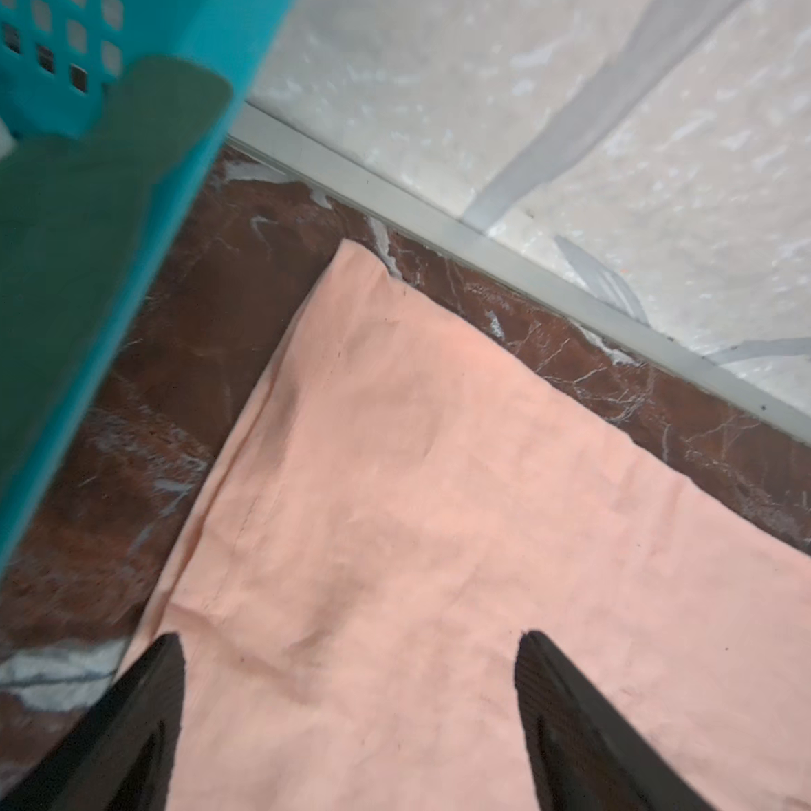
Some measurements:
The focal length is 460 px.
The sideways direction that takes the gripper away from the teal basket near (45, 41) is right.
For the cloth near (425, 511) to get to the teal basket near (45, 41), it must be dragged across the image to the left.
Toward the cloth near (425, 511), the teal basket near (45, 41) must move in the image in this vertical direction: down.
